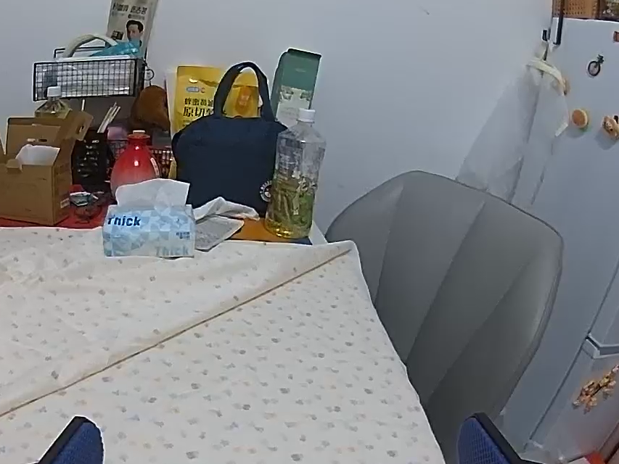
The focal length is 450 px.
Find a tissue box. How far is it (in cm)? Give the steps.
Position in the image: (146, 230)
Edge pixels: (102, 231), (194, 231)
Size in the image = 194 - 102 = 92 px
True size ~ 13.3 cm
Depth = focal length * true size / size in the image = 450 * 13.3 / 92 = 65.1 cm
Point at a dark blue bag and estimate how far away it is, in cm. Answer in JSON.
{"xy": [223, 156], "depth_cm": 80.2}
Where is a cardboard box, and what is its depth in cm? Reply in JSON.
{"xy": [22, 191], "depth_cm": 68.0}
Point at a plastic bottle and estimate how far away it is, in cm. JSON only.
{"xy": [300, 146], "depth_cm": 73.3}
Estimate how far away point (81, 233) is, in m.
0.671
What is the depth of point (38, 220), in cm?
70.4
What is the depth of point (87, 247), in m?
0.626
